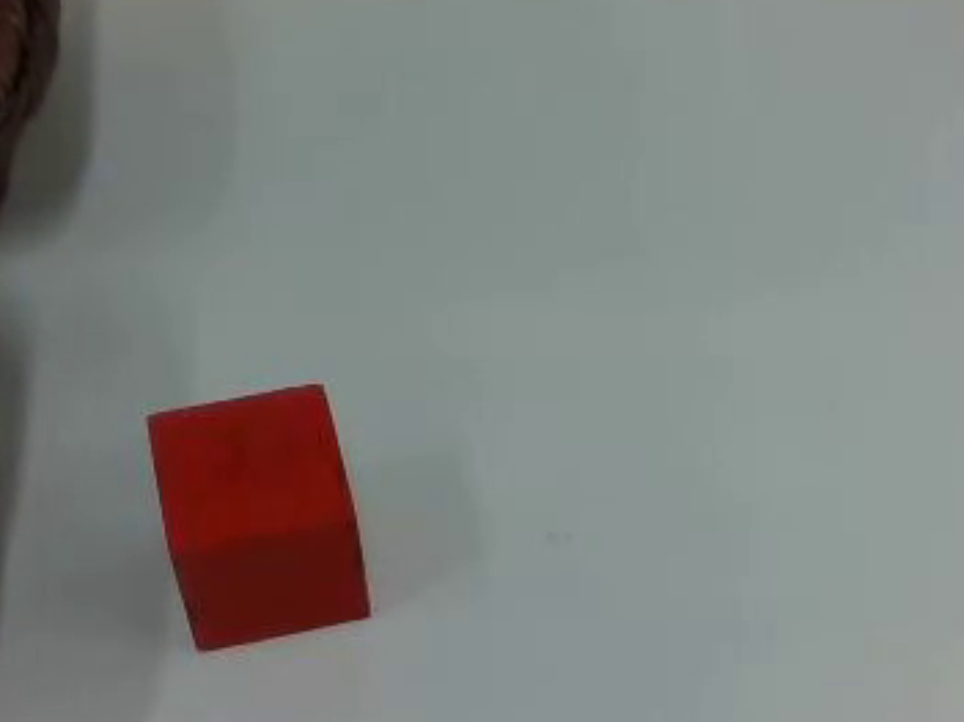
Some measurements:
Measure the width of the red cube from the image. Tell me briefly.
Close to 5cm.
